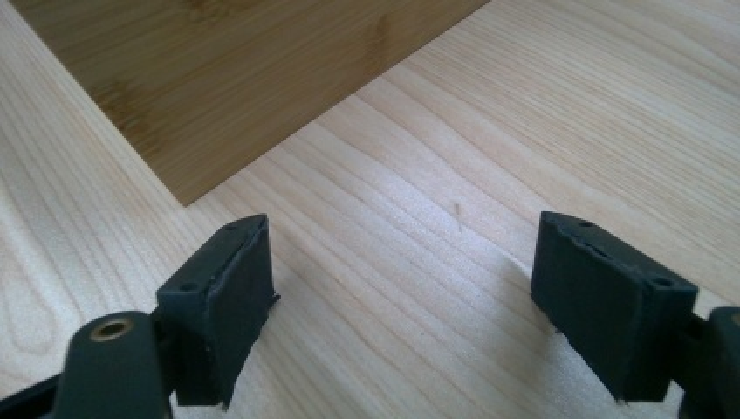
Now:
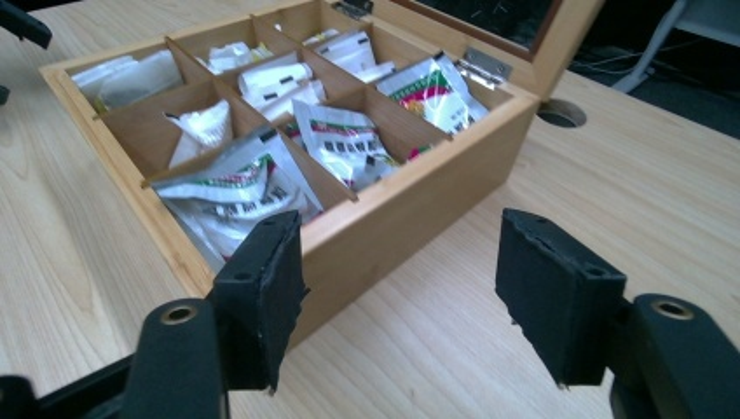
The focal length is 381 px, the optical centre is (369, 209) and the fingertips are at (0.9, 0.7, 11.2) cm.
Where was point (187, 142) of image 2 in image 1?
out of view
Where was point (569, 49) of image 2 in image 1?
out of view
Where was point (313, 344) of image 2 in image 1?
[288, 149]
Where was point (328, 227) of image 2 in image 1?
out of view
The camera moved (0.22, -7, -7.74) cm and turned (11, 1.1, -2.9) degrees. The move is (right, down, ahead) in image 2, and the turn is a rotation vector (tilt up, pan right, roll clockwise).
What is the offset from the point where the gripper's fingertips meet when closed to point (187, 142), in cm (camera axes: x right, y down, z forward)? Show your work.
Same point in image 1: out of view, so can't triangulate
Depth by eye ≈ 24.4 cm
Right of the camera = (x - centre x) · depth / focal length = (187 - 369) · 24.4 / 381 = -11.7 cm
Down from the camera = (y - centre y) · depth / focal length = (142 - 209) · 24.4 / 381 = -4.3 cm
From the fingertips = (right, down, depth) - fingertips = (-11.7, -4.3, 24.4) - (0.9, 0.7, 11.2) = (-12.6, -5.0, 13.2) cm
If I closed now, would that point be between the fingertips? no
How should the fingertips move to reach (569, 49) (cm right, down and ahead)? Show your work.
Same point in image 1: out of view, so can't triangulate
Depth by eye ≈ 22.7 cm
Right of the camera ≈ 12.1 cm
Down from the camera ≈ -9.6 cm
From the fingertips = (right, down, depth) - fingertips = (12.1, -9.6, 22.7) - (0.9, 0.7, 11.2) = (11.2, -10.3, 11.5) cm
If I closed now, would that point be between the fingertips? no
